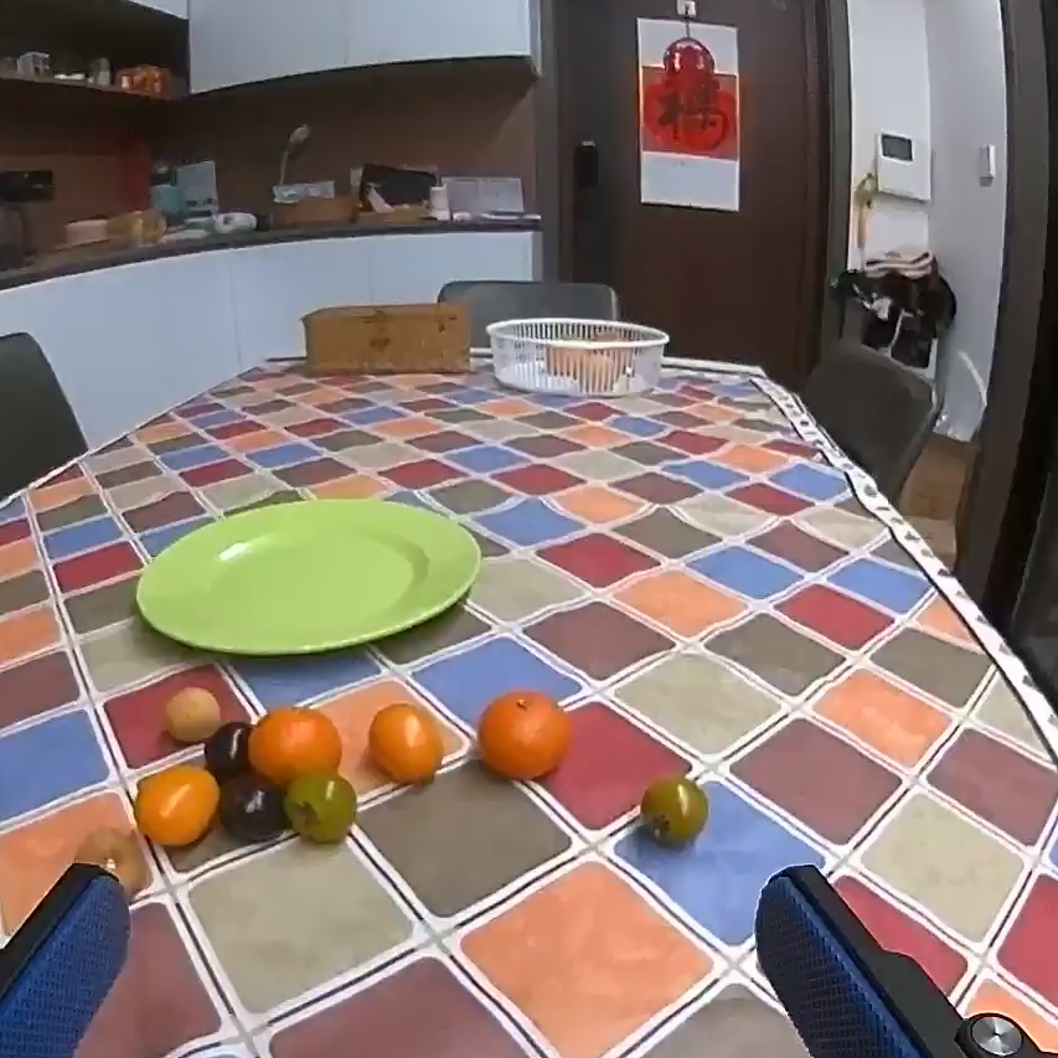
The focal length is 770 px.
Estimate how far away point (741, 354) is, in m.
2.34
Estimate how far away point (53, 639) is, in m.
0.45
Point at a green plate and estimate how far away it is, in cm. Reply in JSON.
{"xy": [324, 573], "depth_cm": 49.9}
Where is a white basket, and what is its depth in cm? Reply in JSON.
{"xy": [538, 355], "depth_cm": 93.9}
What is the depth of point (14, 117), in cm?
145.6
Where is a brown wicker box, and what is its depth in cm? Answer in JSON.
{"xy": [407, 337], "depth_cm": 109.6}
